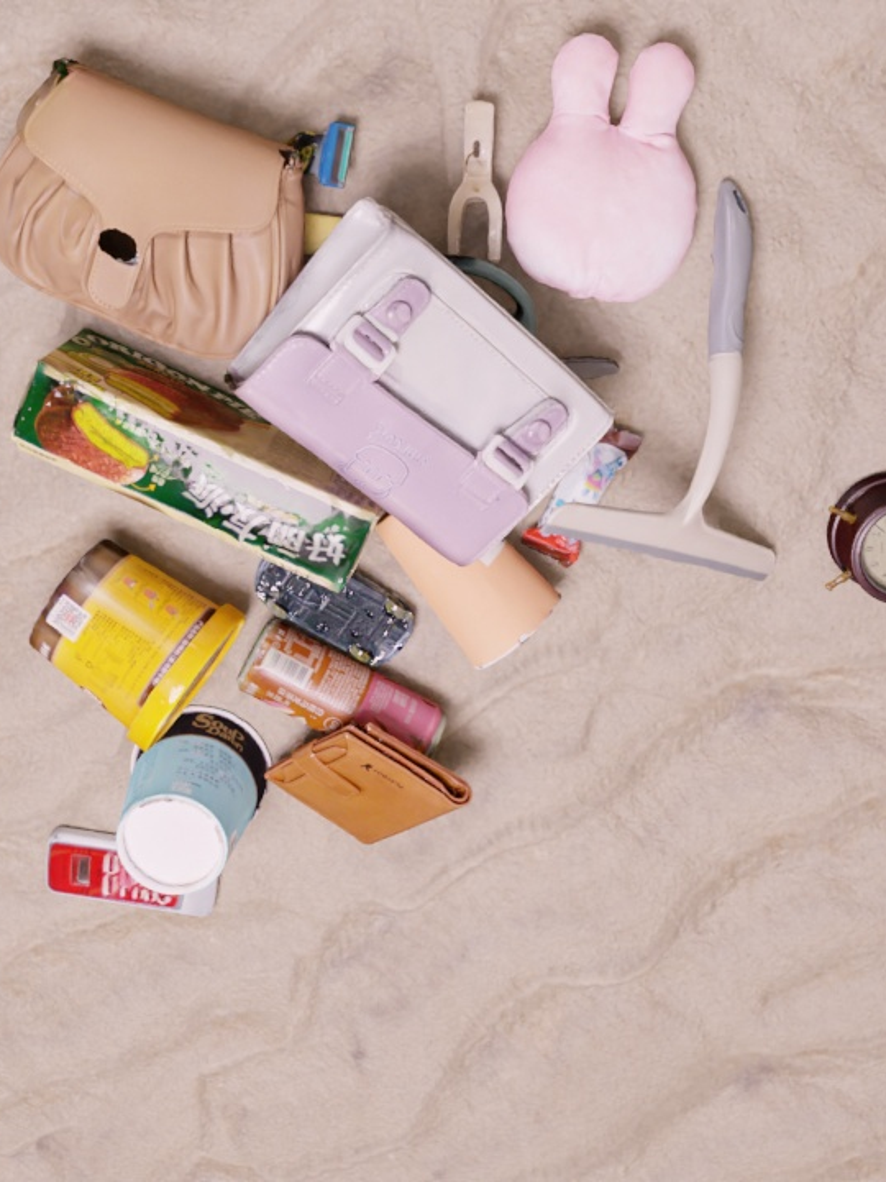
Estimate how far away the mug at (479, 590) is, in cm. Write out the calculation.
Edge pixels: (388, 516), (498, 661)
Actual size ≈ 12.5 cm
Size in pixels = √((498 - 388)² + (661 - 516)²) = 182 px
Focal length ≈ 1510 px
Depth = focal length × actual size / size in pixels = 1510 × 12.5 / 182 = 103.7 cm
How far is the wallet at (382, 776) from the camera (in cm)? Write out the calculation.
Edge pixels: (268, 772), (471, 797)
Actual size ≈ 14.6 cm
Size in pixels = √((471 - 268)² + (797 - 772)²) = 205 px
Depth = focal length × actual size / size in pixels = 1510 × 14.6 / 205 = 107.5 cm
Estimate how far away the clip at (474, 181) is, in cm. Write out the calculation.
Edge pixels: (489, 101), (481, 256)
Actual size ≈ 10.0 cm
Size in pixels = √((489 - 481)² + (256 - 101)²) = 155 px
Depth = focal length × actual size / size in pixels = 1510 × 10.0 / 155 = 97.4 cm
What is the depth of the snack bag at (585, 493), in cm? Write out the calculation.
Edge pixels: (617, 425), (544, 556)
Actual size ≈ 10.3 cm
Size in pixels = √((617 - 544)² + (556 - 425)²) = 150 px
Depth = focal length × actual size / size in pixels = 1510 × 10.3 / 150 = 103.7 cm
